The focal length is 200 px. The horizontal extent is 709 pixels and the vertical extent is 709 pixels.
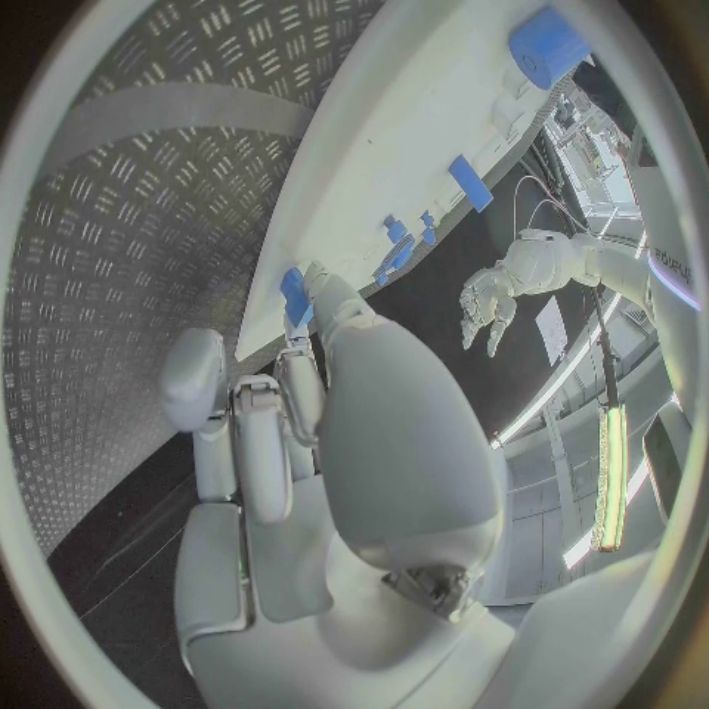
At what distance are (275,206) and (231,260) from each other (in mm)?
28

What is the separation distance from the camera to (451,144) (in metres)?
0.089

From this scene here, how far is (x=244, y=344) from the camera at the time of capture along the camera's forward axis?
0.147m

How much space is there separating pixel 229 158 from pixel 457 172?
0.151m

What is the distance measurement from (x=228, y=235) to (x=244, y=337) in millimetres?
83

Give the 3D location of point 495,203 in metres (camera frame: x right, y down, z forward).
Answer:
(0.580, -0.477, 0.576)

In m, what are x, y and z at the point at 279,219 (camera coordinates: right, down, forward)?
(-0.030, -0.047, 0.076)

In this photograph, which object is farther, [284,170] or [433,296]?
[433,296]

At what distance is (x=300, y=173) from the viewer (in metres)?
0.063

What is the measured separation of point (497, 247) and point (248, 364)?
0.914m

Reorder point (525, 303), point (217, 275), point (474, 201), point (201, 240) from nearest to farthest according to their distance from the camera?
point (201, 240), point (217, 275), point (474, 201), point (525, 303)

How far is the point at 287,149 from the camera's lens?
0.056 meters

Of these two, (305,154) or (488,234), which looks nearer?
(305,154)

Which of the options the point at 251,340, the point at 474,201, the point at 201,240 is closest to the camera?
the point at 201,240

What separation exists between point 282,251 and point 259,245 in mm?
13

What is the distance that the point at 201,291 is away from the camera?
76 millimetres

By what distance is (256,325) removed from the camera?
14.1 centimetres

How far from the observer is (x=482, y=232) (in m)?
0.669

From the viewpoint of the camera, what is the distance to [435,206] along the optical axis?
0.240m

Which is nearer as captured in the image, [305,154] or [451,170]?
[305,154]

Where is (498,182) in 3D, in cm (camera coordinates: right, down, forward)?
(58.1, -53.3, 53.4)

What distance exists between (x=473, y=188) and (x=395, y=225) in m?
0.070

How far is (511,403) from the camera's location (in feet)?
3.323
